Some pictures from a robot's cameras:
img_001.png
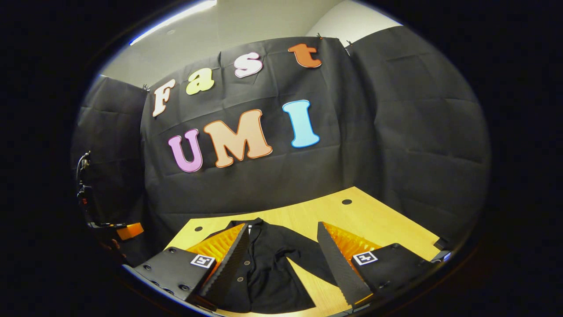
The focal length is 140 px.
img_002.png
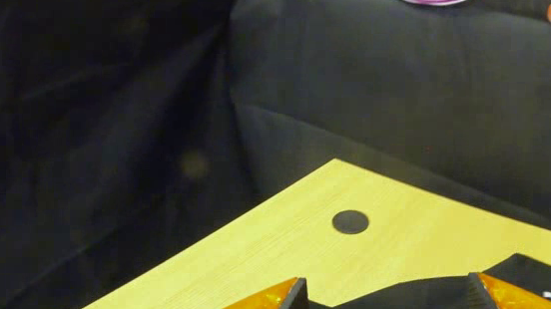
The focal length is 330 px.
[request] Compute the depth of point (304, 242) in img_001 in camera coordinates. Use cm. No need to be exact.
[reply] Roughly 47 cm.
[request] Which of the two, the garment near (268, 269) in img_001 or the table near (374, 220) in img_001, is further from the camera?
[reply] I'd go with the table.
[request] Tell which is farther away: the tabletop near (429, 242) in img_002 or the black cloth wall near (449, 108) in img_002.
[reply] I think the black cloth wall.
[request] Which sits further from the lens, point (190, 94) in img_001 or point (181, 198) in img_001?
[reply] The more distant is point (181, 198) in img_001.
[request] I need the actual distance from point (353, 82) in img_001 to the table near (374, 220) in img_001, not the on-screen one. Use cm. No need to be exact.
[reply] Close to 94 cm.
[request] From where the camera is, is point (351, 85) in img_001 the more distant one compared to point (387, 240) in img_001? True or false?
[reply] True.
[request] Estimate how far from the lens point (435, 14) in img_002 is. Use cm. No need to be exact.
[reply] About 46 cm from the camera.
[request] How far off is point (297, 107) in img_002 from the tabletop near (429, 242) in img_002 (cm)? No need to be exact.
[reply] 52 cm
